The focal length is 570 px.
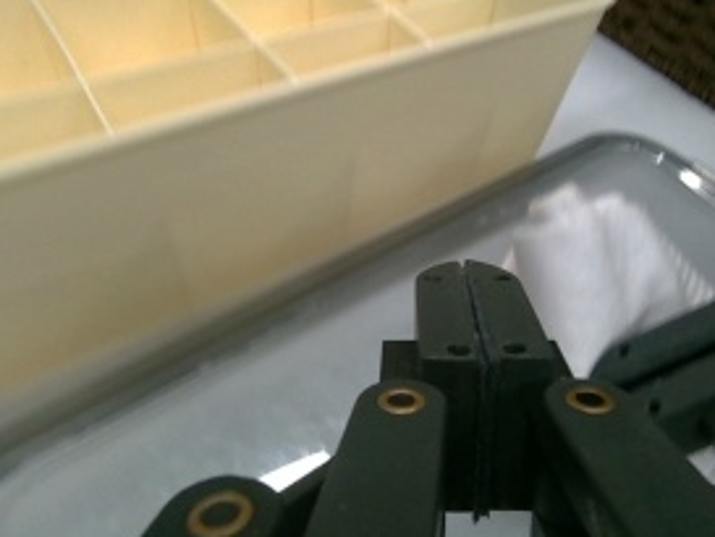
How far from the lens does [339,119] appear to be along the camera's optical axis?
0.156m

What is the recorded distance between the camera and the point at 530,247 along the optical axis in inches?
4.67

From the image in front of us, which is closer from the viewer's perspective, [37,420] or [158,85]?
[37,420]

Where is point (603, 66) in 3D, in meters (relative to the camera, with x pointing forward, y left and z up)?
(0.303, -0.136, 0.111)

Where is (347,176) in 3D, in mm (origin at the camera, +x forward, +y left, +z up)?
(177, 3, 28)

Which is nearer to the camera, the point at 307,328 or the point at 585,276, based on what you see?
the point at 585,276

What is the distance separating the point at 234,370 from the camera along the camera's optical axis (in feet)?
0.577

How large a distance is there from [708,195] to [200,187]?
0.214 meters

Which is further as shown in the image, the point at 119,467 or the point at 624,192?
the point at 624,192

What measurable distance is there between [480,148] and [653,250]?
0.306 feet

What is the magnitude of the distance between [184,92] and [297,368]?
0.100m

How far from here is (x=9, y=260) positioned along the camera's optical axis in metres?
0.131

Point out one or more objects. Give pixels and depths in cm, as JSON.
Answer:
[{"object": "cloth", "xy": [595, 271], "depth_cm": 11.6}]

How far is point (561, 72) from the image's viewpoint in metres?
0.205

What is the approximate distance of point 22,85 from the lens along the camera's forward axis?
0.229m

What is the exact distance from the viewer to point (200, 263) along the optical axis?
16.8cm

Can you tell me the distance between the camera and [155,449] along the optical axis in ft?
0.524
